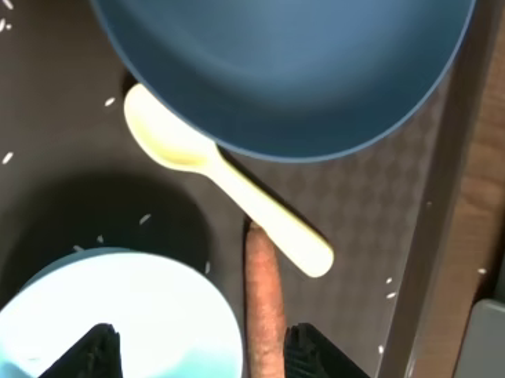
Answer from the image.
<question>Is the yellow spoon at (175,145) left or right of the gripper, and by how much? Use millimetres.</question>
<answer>Something like 11 millimetres left.</answer>
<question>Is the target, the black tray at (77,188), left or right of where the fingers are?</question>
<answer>Looks like left.</answer>
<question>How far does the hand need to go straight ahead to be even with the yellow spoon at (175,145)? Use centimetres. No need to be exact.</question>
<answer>Around 14 centimetres to go.</answer>
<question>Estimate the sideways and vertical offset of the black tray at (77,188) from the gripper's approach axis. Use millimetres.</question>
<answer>It's 58 millimetres left and 24 millimetres down.</answer>
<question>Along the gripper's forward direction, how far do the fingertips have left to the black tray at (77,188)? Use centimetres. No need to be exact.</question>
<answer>About 12 centimetres along the axis.</answer>
